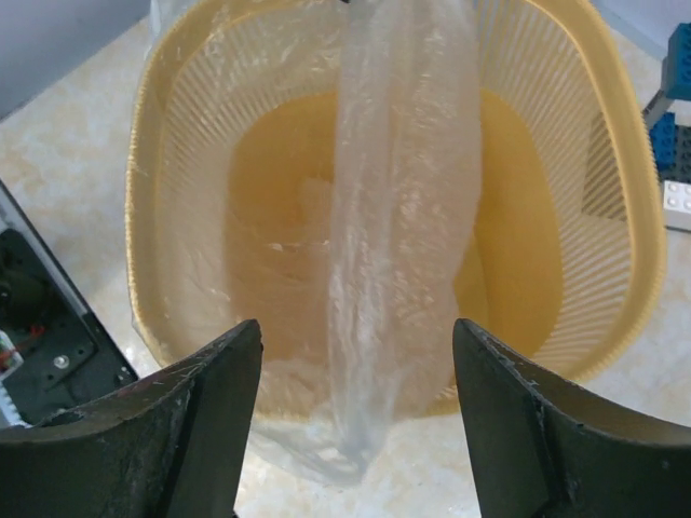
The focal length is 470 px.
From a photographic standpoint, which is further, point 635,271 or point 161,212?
point 161,212

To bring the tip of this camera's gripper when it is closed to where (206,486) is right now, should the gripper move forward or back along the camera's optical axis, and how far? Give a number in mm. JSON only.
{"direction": "back", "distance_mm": 51}

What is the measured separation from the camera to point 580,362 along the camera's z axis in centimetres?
22.0

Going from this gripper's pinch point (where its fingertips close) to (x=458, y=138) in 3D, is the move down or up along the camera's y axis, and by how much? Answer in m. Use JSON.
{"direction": "up", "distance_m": 0.076}

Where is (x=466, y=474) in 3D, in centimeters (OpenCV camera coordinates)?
(12.0, 21.2, 45.2)

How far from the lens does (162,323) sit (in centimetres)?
22.0

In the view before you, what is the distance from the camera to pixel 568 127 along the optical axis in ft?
0.85

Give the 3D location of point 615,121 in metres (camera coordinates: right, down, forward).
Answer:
(0.135, -0.069, 0.225)

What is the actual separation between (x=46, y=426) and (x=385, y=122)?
0.530ft

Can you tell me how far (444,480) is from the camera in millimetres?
452

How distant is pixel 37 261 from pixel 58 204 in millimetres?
77

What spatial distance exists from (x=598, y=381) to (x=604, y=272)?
0.920 ft

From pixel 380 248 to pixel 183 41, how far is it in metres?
0.17

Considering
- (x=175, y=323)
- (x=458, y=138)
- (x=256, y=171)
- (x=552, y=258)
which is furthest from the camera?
(x=256, y=171)

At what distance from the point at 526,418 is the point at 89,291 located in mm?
571

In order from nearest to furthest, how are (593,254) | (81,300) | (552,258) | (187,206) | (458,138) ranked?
(458,138) → (593,254) → (187,206) → (552,258) → (81,300)

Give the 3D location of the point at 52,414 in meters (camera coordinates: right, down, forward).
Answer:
(-0.312, 0.166, 0.507)

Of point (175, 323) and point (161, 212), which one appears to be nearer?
point (175, 323)

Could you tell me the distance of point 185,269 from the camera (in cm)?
26.2

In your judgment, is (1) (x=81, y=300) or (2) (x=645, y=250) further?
(1) (x=81, y=300)

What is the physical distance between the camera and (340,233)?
0.615ft

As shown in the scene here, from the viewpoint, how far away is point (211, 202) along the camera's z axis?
29.0cm

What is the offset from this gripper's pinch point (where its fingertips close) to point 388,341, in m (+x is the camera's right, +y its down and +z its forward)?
(0.013, 0.010, 0.029)

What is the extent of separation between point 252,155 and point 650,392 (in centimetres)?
44.3

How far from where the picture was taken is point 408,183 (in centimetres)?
19.4

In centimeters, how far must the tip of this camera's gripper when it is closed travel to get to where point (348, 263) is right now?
4.0

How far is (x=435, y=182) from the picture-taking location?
0.20 m
